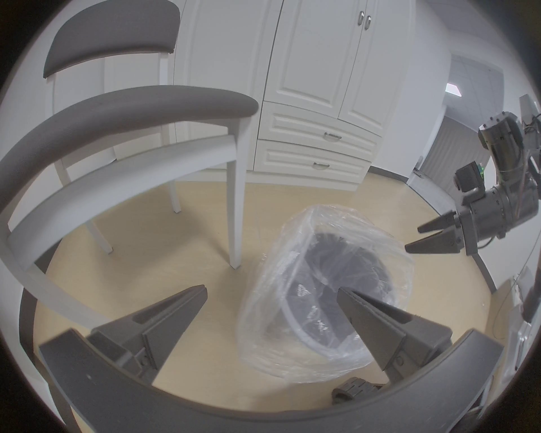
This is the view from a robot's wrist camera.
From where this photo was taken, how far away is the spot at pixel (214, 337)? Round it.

Approximately 11 inches.

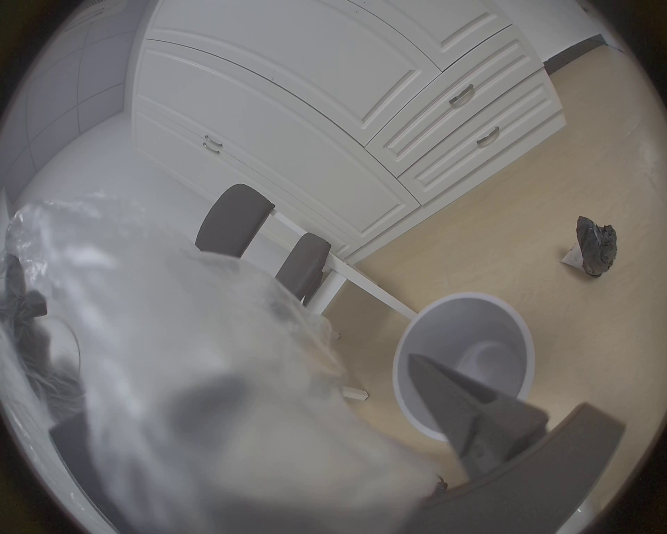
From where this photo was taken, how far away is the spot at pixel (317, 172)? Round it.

Approximately 29 inches.

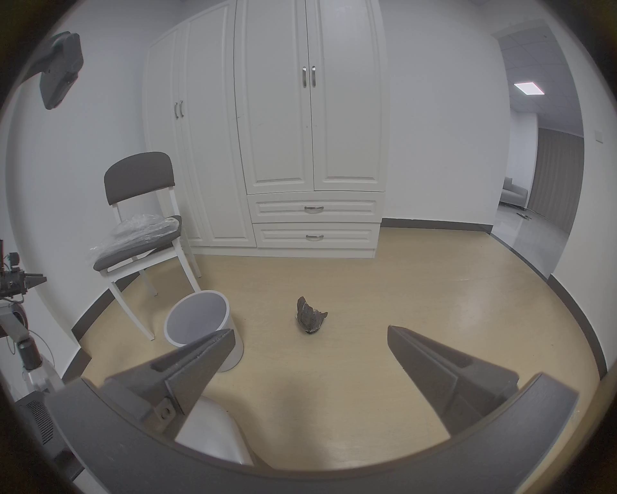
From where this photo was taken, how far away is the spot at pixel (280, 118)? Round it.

Approximately 28 inches.

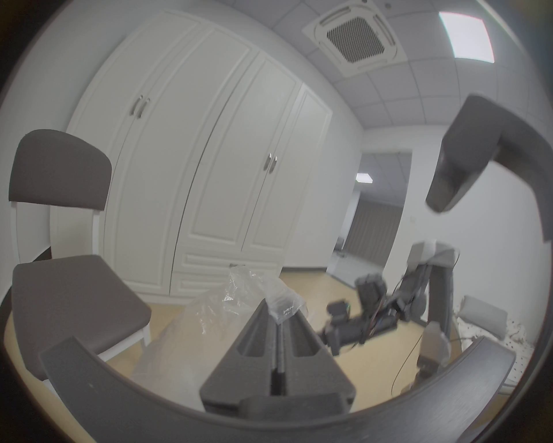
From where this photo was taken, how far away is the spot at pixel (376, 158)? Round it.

Approximately 125 inches.

